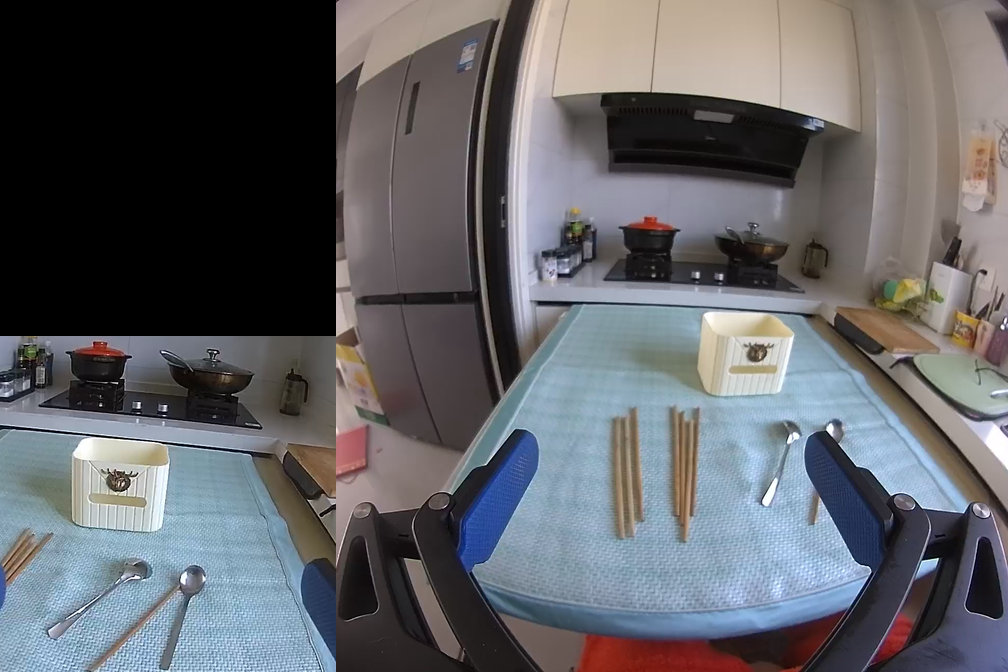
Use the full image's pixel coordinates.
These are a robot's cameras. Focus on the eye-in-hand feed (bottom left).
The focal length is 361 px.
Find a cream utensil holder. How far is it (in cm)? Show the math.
Position in the image: (120, 484)
Opposite edges: (72, 480), (165, 488)
Size in pixels = sqrt((165 - 72)^2 + (488 - 480)^2) = 93 px
True size: about 15.6 cm
Distance = focal length * true size / size in pixels = 361 * 15.6 / 93 = 60.6 cm
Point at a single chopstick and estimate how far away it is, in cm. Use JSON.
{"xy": [134, 627], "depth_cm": 39.7}
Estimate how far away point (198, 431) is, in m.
1.059
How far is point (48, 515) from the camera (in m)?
0.633
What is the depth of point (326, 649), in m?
0.361
